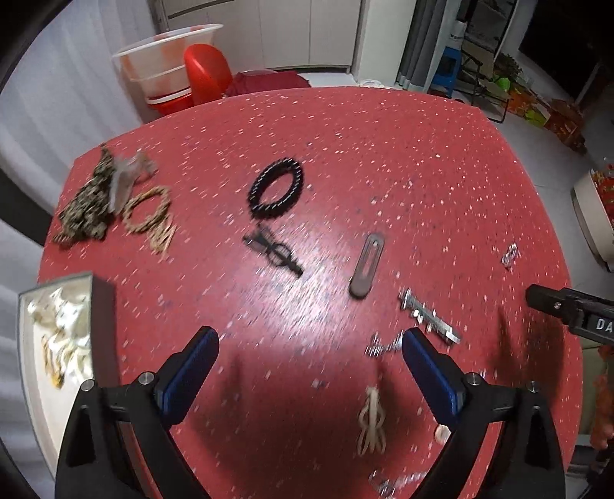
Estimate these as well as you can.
What's farther from the viewpoint: the red speckled table at (x=384, y=161) or the black hair clip at (x=273, y=251)?
the red speckled table
From where this photo was taken, how far away is the long dark barrette at (x=367, y=266)?
17.6 cm
Which one is closer up, the silver rhinestone clip at (x=428, y=316) or the beige clip at (x=371, y=420)?
the beige clip
Which is nearest the camera out of the point at (x=120, y=159) and the point at (x=408, y=387)?
the point at (x=408, y=387)
how much farther is the point at (x=492, y=158) compared to the point at (x=393, y=403)
9.6 cm
Please report the distance between the lens and the point at (x=377, y=401).
14.2 cm
What is the direct line distance between the silver rhinestone clip at (x=428, y=316) and the long dark barrette at (x=367, y=266)?
6.1 cm
distance camera the point at (x=277, y=312)
16.5 cm
